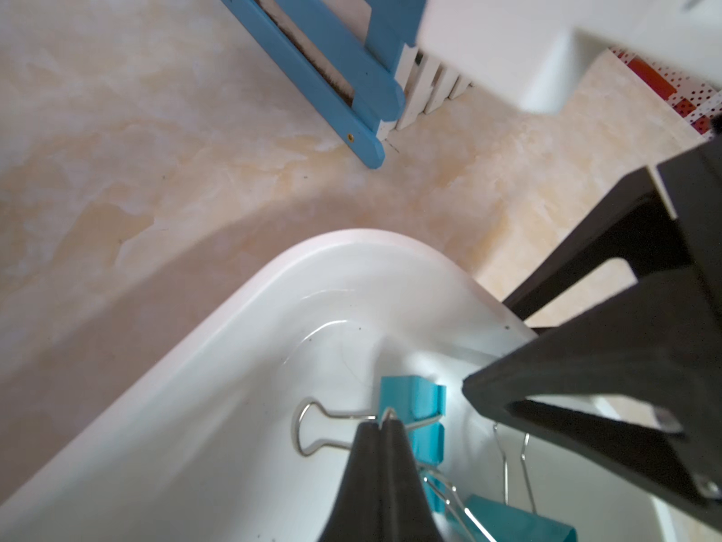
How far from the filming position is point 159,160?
0.172 m

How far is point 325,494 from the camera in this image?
0.132 meters

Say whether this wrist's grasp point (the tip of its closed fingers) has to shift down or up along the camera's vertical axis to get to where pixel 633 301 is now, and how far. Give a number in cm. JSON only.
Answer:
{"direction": "up", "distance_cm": 4.3}

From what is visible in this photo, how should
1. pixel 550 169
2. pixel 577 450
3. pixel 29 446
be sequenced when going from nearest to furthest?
pixel 577 450 < pixel 29 446 < pixel 550 169

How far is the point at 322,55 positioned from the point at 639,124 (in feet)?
1.102

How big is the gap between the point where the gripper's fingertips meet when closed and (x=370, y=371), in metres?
0.057

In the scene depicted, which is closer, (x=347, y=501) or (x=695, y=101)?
(x=347, y=501)

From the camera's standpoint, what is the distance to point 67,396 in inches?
5.04

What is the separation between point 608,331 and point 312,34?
0.196 m

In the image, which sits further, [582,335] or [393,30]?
[393,30]

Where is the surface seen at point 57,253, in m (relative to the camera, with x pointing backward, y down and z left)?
(-0.146, -0.008, 0.138)

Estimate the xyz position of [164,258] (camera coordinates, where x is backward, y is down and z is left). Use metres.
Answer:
(-0.155, -0.006, 0.096)

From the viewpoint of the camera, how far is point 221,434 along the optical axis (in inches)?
5.13

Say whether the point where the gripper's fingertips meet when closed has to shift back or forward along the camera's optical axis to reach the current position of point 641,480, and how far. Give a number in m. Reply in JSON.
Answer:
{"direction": "back", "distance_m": 0.020}

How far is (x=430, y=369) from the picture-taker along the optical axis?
159 mm

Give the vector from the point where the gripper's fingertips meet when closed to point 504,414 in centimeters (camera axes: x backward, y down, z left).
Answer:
(-0.6, -0.4, -4.4)

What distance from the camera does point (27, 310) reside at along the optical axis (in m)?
0.136

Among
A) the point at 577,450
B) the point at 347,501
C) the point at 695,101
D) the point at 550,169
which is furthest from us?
the point at 695,101

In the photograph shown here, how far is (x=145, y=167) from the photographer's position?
16.9 centimetres

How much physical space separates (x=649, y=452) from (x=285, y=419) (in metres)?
0.127

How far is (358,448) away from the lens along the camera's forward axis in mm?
82

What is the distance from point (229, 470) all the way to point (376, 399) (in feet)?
0.219

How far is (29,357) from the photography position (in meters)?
0.130

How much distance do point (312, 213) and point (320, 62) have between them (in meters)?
0.089

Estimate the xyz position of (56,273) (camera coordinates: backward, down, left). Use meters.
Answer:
(-0.143, 0.001, 0.135)

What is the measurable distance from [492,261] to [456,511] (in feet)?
0.431
